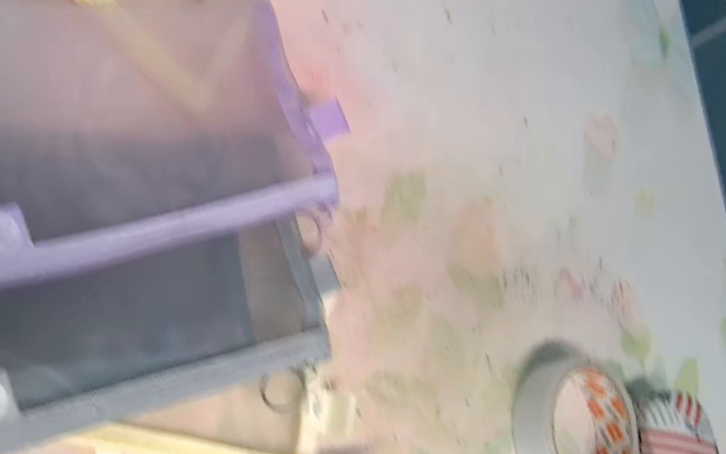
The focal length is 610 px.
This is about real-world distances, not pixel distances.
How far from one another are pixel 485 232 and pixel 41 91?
12.02 inches

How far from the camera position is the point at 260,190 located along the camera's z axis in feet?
1.090

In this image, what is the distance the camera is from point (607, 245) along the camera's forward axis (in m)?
0.555

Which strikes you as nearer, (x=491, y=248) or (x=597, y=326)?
(x=491, y=248)

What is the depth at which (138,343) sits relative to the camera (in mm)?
283

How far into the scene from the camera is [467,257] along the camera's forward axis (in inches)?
17.72

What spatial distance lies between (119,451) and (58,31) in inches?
7.84

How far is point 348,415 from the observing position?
1.159ft

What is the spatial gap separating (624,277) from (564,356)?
10.4 centimetres

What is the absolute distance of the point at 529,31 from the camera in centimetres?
55.8

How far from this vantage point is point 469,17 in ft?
1.691

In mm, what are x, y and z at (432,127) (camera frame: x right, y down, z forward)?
(40, -57, 461)

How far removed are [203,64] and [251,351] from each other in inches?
5.97

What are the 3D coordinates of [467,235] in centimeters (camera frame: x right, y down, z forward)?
(6.6, 1.0, 45.7)

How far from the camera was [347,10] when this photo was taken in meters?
0.438

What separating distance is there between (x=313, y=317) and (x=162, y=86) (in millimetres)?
142

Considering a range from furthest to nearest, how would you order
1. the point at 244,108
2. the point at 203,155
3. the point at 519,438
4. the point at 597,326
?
1. the point at 597,326
2. the point at 519,438
3. the point at 244,108
4. the point at 203,155

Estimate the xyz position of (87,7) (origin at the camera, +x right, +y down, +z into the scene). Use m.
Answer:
(-0.143, -0.105, 0.318)

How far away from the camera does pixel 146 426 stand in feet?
0.901

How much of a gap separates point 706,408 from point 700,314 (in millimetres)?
76

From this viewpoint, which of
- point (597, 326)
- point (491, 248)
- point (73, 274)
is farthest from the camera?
point (597, 326)

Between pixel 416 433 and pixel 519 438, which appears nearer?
pixel 416 433
